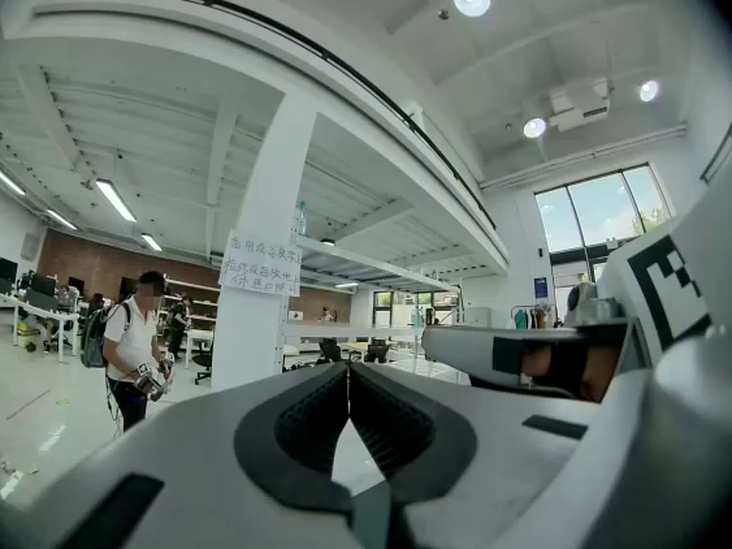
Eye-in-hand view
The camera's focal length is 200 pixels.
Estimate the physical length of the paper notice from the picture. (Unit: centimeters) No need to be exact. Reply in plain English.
Measured end to end, the paper notice is approximately 29 centimeters.
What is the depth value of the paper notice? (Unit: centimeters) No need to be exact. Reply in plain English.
The depth of the paper notice is 69 centimeters.
